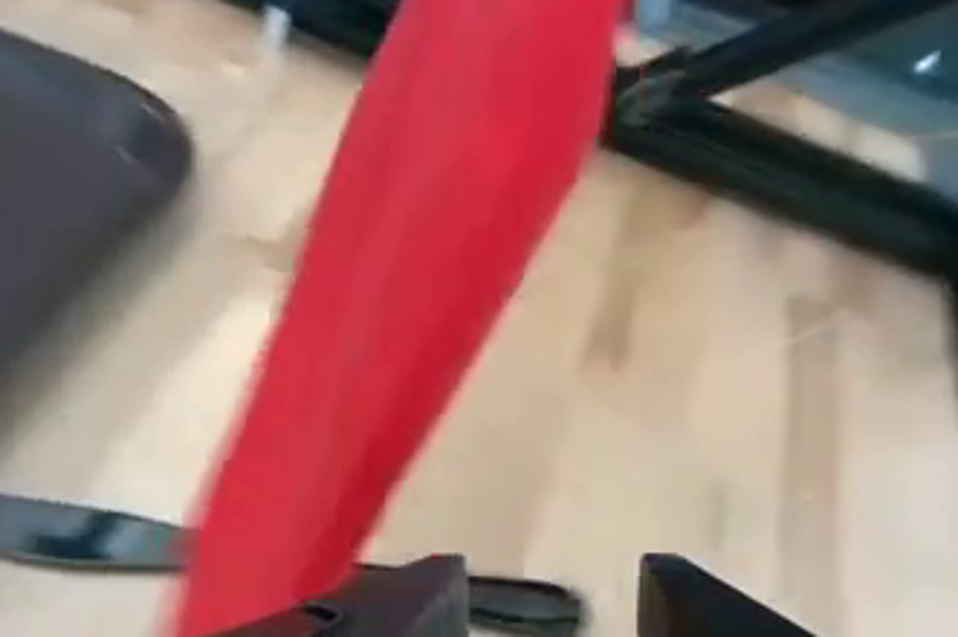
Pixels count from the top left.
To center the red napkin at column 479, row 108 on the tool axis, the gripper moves 0.5 centimeters left and 5.4 centimeters up.
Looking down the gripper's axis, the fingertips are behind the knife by 16.1 centimeters.
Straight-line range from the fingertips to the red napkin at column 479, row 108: 6.3 centimeters.
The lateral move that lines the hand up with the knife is 14.0 centimeters left.
